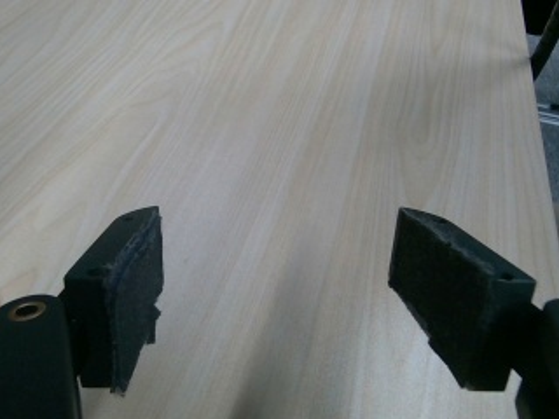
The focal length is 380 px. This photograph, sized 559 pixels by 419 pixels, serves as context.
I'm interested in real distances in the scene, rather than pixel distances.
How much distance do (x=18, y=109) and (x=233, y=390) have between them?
22.5cm

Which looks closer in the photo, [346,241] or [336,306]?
[336,306]

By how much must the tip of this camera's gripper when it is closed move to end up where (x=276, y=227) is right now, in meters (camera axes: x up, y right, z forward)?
(-0.002, -0.001, 0.081)

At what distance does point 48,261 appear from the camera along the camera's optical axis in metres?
0.174

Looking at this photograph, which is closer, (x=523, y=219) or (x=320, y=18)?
(x=523, y=219)

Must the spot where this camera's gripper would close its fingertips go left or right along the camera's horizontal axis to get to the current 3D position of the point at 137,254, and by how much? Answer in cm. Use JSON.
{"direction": "left", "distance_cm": 3.0}

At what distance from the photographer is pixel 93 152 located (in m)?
0.217

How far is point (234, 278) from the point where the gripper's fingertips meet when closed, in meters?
0.071

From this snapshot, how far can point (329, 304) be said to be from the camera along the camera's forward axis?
0.173 m

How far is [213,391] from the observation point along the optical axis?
148mm

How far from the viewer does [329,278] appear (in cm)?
18.1

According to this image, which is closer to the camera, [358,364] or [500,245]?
[358,364]

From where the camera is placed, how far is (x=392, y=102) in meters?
0.261

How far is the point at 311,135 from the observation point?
0.237 m

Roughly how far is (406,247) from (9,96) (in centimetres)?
27.1

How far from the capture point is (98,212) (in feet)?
0.632

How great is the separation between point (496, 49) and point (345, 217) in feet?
0.690

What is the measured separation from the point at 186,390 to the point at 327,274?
0.080 metres

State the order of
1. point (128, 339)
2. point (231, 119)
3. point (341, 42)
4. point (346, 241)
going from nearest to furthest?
point (128, 339), point (346, 241), point (231, 119), point (341, 42)

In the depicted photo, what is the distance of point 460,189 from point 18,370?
22.0 cm

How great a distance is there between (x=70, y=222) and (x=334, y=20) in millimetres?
262

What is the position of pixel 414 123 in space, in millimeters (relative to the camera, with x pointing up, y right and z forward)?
(55, 85, 249)

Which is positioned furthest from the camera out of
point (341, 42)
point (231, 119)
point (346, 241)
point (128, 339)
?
point (341, 42)

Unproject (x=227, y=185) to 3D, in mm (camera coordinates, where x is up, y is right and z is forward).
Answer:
(13, -29, 209)

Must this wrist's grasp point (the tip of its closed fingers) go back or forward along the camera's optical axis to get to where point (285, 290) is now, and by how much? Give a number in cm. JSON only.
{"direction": "forward", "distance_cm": 6.2}

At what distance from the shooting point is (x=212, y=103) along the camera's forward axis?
24.9 cm

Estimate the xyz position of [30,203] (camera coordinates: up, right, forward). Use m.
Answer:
(0.003, -0.134, 0.192)
